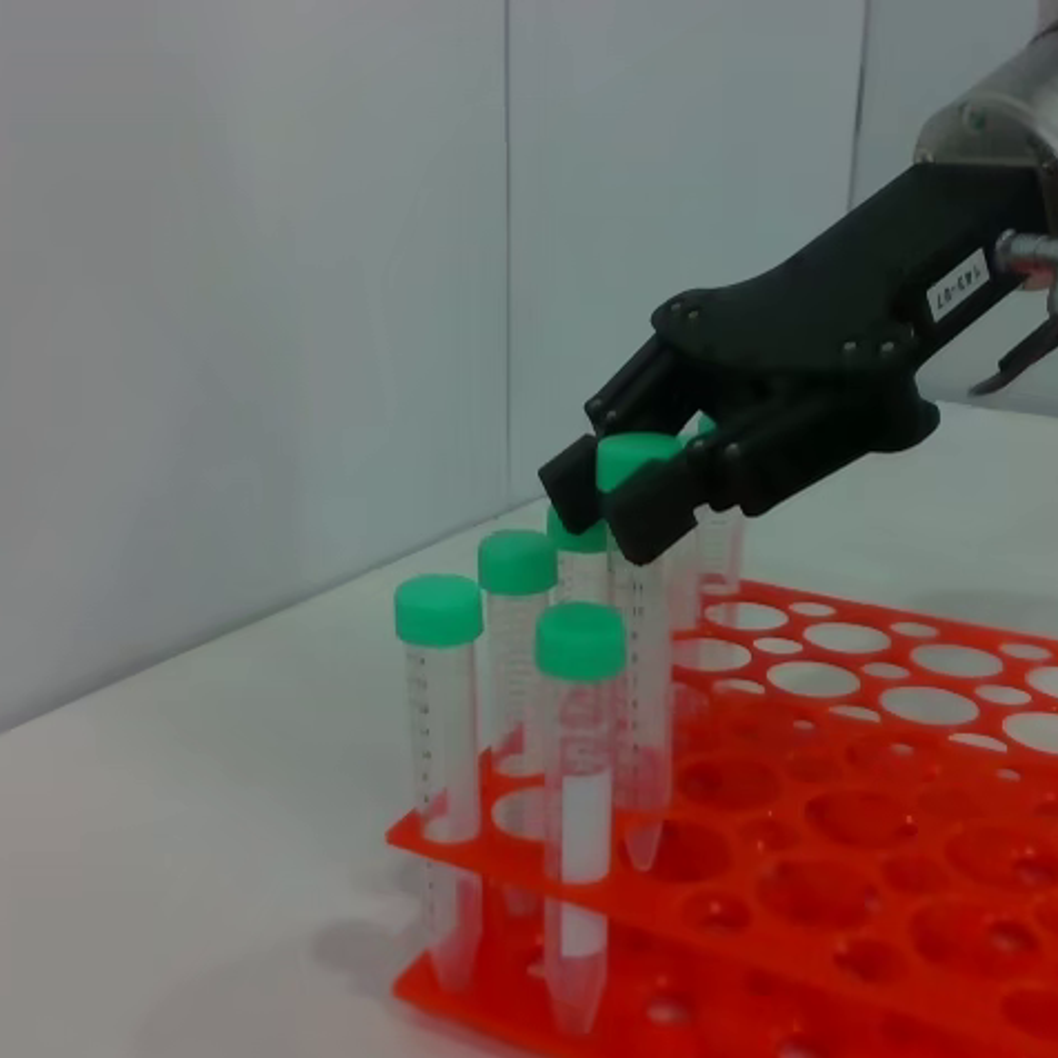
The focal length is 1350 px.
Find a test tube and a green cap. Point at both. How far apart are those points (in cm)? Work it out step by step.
Test tube: at (434, 605), depth ≈ 32.3 cm
Green cap: at (576, 634), depth ≈ 31.1 cm
Offset in the image plane ≈ 3.4 cm
Depth offset = 32.3 - 31.1 = 1.2 cm
Total distance = √(offset in the image plane² + depth offset²) = √(3.4² + 1.2²) = 3.6 cm
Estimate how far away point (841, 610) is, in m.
0.483
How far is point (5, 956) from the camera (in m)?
0.384
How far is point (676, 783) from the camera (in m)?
0.382
